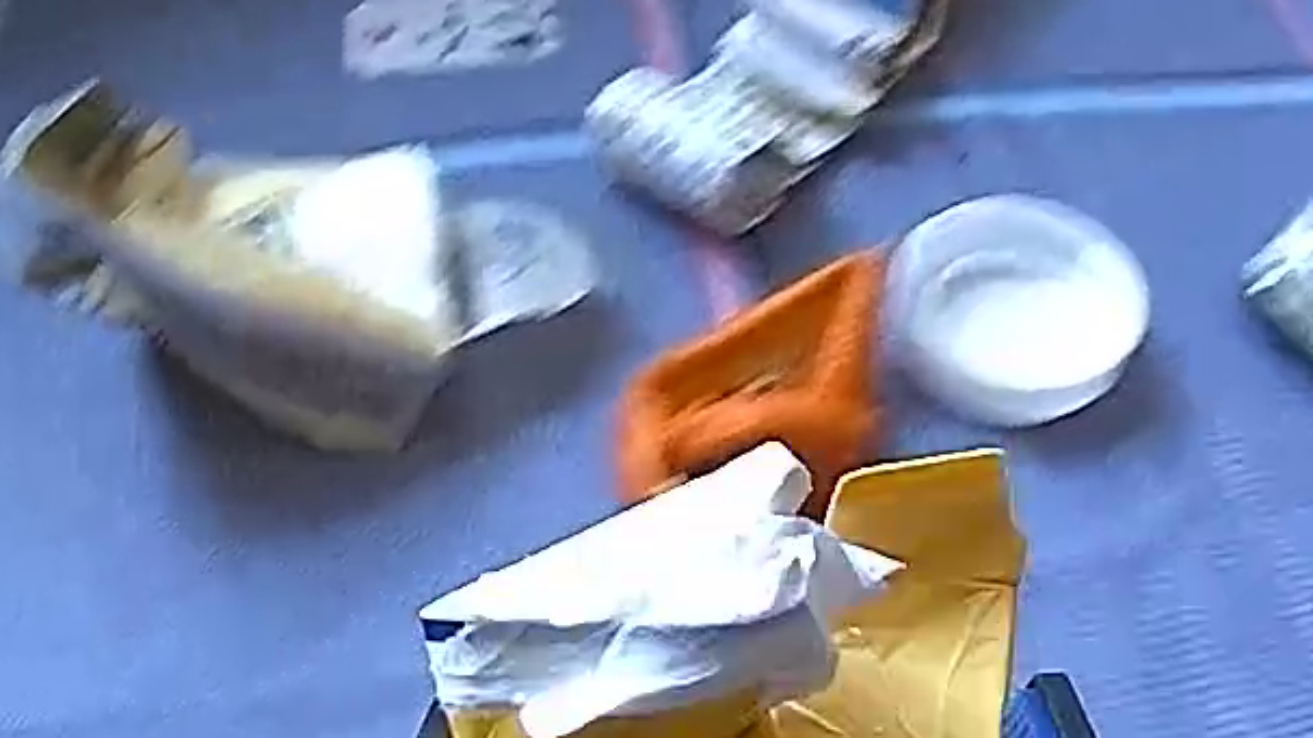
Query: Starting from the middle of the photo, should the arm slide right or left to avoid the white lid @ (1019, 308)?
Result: Left
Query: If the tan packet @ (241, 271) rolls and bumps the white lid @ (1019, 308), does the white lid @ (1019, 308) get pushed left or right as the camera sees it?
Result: Right
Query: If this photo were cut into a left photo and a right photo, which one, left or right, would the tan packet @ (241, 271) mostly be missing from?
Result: Right
